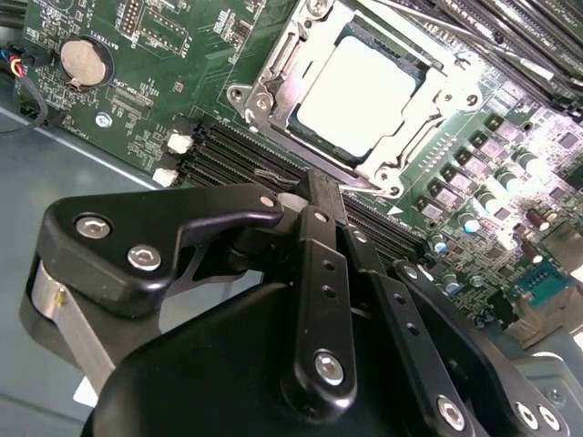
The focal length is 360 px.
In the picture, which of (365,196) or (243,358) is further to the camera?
(365,196)

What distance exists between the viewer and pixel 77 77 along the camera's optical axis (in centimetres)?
16.5

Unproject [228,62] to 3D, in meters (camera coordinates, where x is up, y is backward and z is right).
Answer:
(0.070, -0.163, -0.028)

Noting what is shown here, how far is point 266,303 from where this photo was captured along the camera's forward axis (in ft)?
0.26

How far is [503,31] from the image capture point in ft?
0.49

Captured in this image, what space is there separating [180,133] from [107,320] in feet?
0.38

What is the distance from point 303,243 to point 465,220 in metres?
0.13

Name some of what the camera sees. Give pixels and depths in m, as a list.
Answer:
- cpu (363, 89): 0.158 m

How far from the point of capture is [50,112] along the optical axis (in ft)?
0.58

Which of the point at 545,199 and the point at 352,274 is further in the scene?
the point at 545,199

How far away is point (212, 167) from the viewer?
0.19 metres

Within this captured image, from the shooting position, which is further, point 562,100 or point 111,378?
point 562,100

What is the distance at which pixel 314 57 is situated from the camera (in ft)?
0.51

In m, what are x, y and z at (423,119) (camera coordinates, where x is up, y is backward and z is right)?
(0.045, -0.166, 0.061)

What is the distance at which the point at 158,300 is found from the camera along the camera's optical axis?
0.07 m

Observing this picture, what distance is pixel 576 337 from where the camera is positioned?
7.37 inches

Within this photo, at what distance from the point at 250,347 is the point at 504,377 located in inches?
2.44

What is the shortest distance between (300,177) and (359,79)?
0.06 meters
